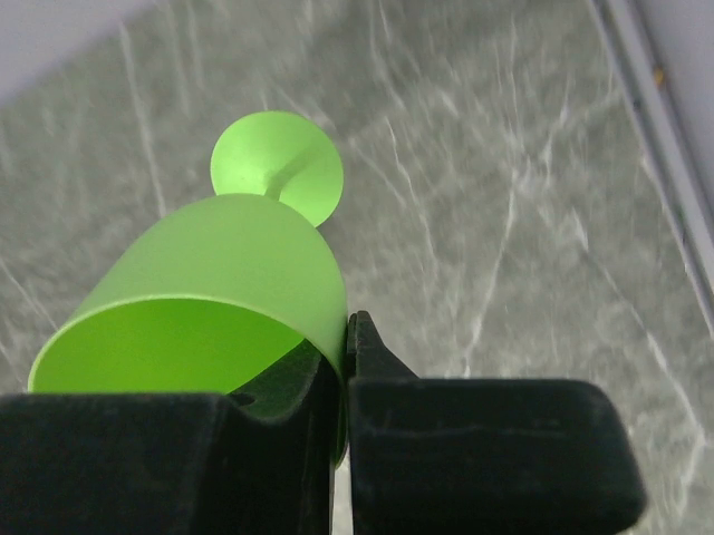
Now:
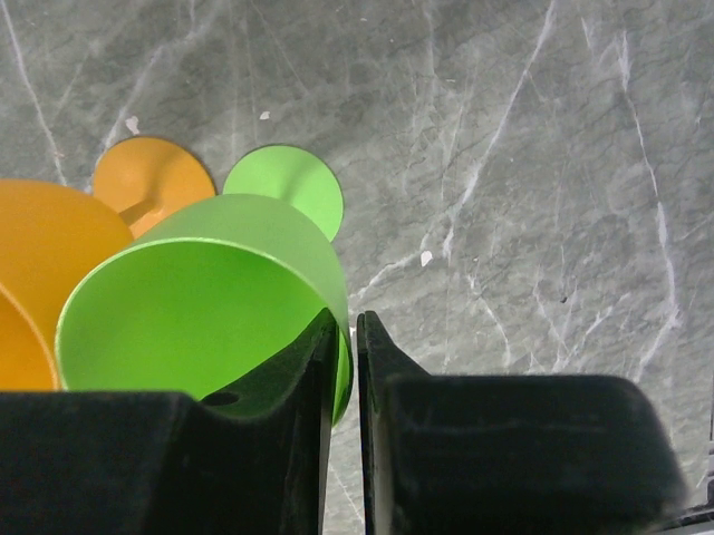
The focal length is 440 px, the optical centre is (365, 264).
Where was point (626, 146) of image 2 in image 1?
[601, 291]
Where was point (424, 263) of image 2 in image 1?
hidden
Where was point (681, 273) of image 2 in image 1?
[694, 394]
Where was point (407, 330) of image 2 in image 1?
hidden
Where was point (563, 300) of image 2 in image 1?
hidden
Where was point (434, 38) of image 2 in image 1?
[430, 233]
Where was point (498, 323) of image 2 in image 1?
hidden
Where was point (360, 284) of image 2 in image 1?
hidden
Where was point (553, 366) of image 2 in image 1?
hidden
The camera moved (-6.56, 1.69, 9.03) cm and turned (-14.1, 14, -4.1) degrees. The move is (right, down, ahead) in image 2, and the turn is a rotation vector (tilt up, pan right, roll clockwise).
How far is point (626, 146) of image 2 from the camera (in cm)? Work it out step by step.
In image 1: (601, 291)
Lens distortion: small
Without the rotation = (601, 291) rotated by (14.1, -14, 4.1) degrees = (479, 196)
Shift in x = 479 - 626 = -147 px
Pixels from centre = 479 - 365 = 114 px
Depth = (focal length * move right - pixels from centre * move ahead) / shift = (440 * (-6.56) - 114 * 9.03) / (-147) = (-2886.4 - 1029.42) / (-147) = -3915.82 / (-147) = 26.6 cm
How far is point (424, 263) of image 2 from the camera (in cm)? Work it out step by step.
In image 1: hidden, so can't triangulate
Depth ~ 29.3 cm
